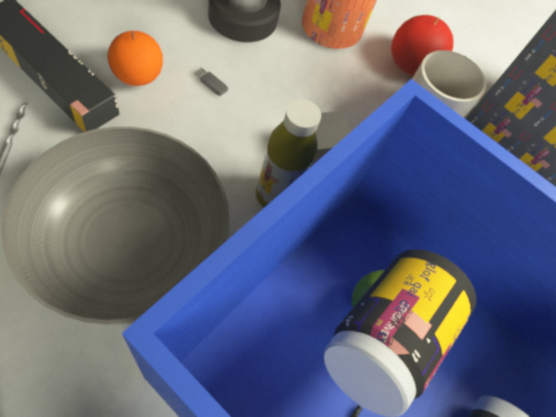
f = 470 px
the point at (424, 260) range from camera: 14.5 in.
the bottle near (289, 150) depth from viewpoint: 16.5 in.
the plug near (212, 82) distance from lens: 22.5 in.
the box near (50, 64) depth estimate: 20.0 in.
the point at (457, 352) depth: 18.6 in.
